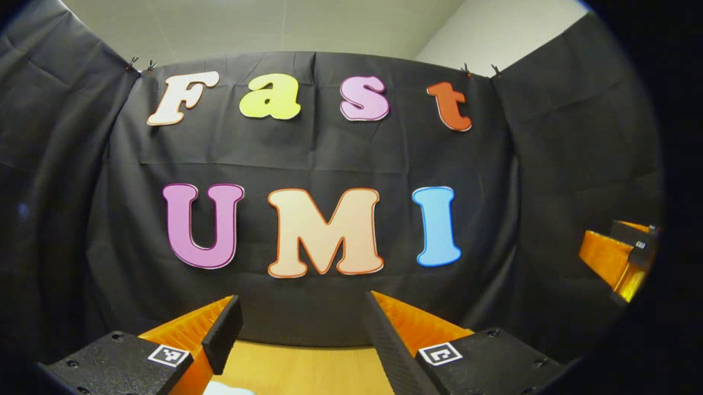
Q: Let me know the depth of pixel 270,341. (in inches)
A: About 25.1 inches.
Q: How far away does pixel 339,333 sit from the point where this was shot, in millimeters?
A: It's about 667 millimeters away.
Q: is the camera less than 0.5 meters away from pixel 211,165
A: no
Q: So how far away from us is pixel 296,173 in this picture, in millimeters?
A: 726 millimeters.
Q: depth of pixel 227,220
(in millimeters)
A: It's 643 millimeters away.
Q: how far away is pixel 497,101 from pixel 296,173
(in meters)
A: Best guess: 1.071 meters.
